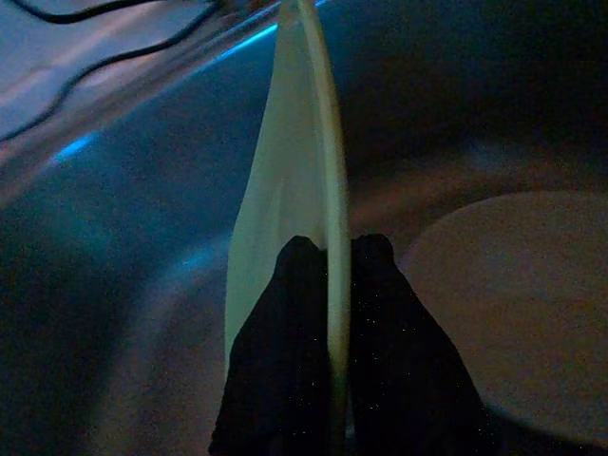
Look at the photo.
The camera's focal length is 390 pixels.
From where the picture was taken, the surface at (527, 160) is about 28.4cm away.
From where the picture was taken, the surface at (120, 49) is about 34.8cm away.
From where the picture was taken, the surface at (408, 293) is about 7.0cm away.
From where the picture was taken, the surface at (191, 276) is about 37.8cm away.
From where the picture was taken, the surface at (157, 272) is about 37.5cm away.
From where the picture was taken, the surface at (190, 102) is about 29.5cm away.
